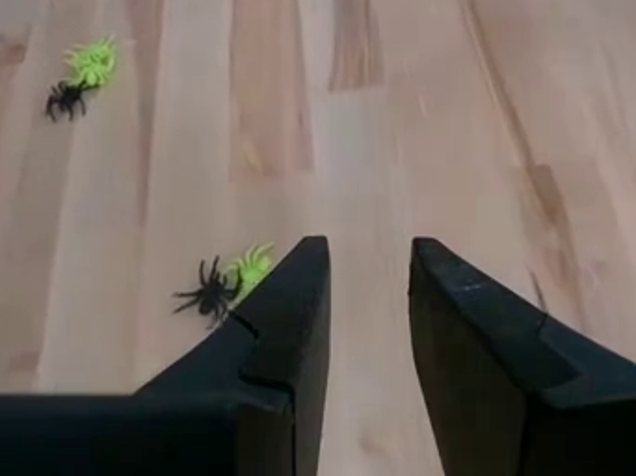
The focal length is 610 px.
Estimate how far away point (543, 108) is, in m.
0.298
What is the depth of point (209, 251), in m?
0.285
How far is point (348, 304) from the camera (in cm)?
26.1
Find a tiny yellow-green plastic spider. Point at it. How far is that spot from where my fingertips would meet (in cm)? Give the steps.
Where the fingertips would meet: at (382, 273), depth ≈ 10.9 cm
Tiny yellow-green plastic spider: at (93, 58), depth ≈ 36.3 cm
Ahead = object depth - fingertip depth = 36.3 - 10.9 = 25.4 cm
Right of the fingertips ≈ -14.9 cm
Down from the fingertips ≈ -8.6 cm
Straight-line distance = sqrt(ahead^2 + right^2 + down^2) = sqrt(25.4^2 + (-14.9)^2 + (-8.6)^2) = 30.7 cm
